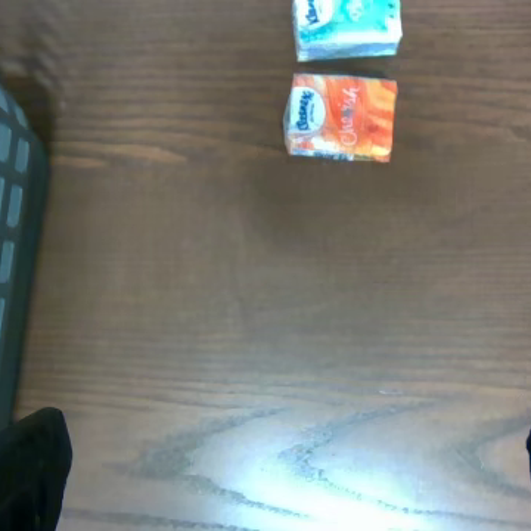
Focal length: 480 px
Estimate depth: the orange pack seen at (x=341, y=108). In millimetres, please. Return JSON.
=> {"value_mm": 328}
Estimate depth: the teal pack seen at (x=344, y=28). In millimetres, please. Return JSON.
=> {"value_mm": 333}
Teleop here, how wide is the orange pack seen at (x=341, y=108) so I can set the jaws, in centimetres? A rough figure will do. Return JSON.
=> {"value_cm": 7}
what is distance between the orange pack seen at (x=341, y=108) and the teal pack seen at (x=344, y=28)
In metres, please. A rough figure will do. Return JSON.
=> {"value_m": 0.06}
